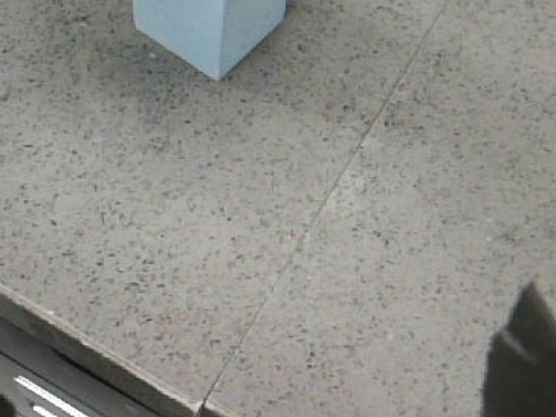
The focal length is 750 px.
Operator: Camera-wise, pixel (292, 22) or pixel (185, 246), which is closer? Answer in a sentence.
Robot: In the comparison between pixel (292, 22) and pixel (185, 246), the closer to the camera is pixel (185, 246).
Operator: distance camera pixel (313, 225)
Answer in a sentence.
Robot: The photo places pixel (313, 225) at a depth of 36.0 centimeters.
Operator: If I'm looking through this camera, how far away is pixel (228, 257)? Answer in a sentence.
Robot: Judging by eye, pixel (228, 257) is 34.5 centimeters from the camera.
Operator: Pixel (226, 316) — depth? Answer in a sentence.
Robot: From where the picture was taken, pixel (226, 316) is about 33.0 centimeters away.
